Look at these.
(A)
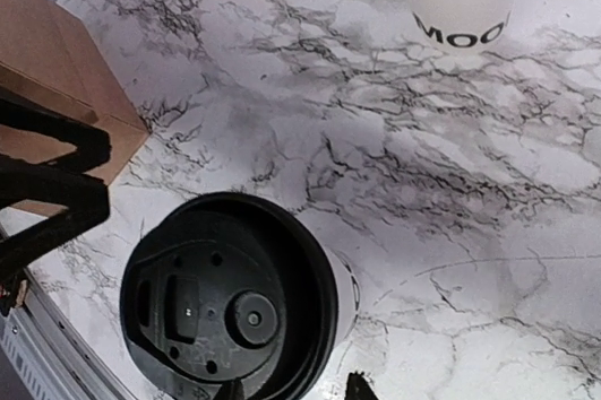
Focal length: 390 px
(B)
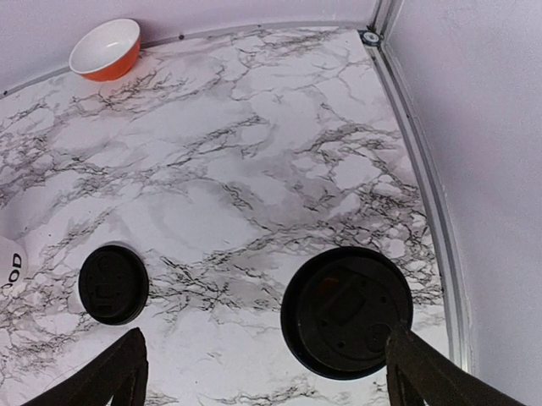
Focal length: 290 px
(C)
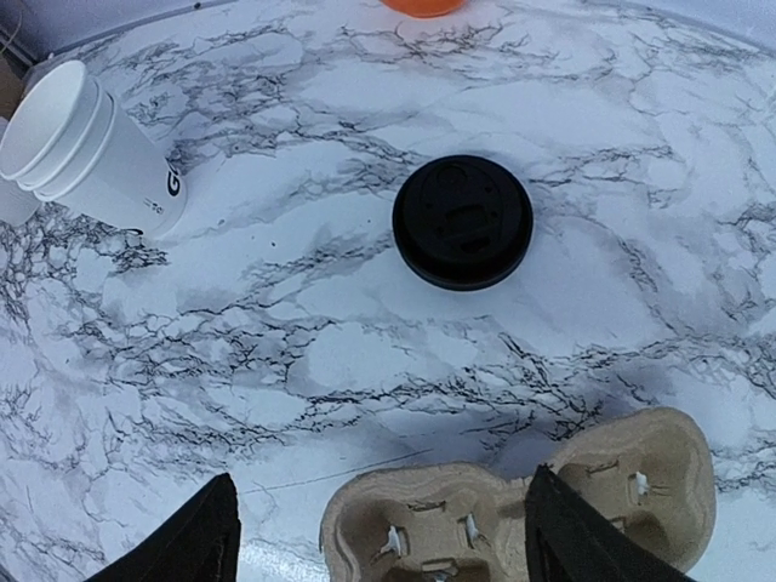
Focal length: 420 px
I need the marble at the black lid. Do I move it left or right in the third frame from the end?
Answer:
left
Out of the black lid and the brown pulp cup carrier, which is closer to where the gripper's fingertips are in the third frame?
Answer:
the brown pulp cup carrier
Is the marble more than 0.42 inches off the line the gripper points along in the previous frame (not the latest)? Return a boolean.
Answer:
true
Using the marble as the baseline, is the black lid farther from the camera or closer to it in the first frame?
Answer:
closer
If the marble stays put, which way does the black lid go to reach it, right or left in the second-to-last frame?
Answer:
left
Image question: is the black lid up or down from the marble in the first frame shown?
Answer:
down
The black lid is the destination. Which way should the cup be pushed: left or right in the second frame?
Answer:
right
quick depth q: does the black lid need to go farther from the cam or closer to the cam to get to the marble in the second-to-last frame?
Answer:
farther
